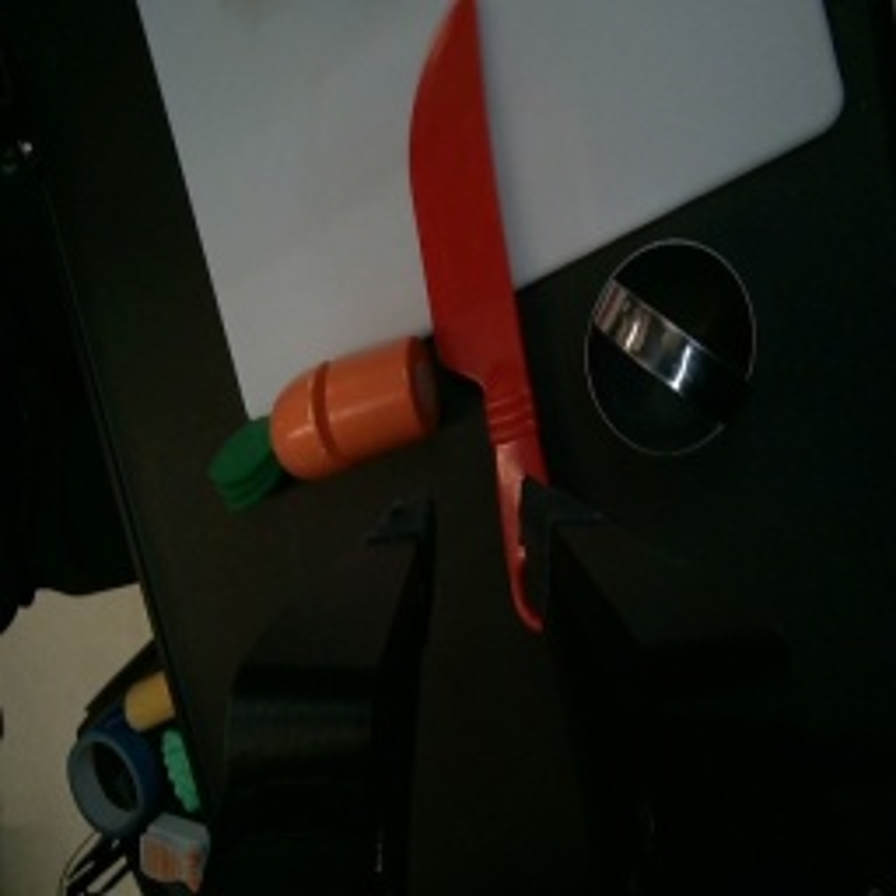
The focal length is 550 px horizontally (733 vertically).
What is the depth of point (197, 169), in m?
0.278
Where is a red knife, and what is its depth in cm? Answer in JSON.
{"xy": [453, 173], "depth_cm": 23.0}
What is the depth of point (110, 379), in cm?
31.8
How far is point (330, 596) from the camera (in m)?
0.092
